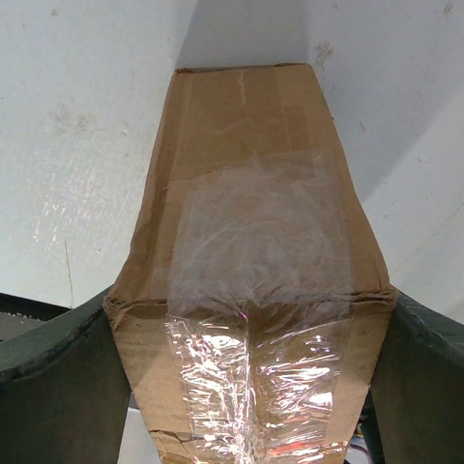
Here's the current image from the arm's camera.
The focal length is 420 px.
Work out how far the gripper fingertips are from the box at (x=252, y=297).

4.3 cm

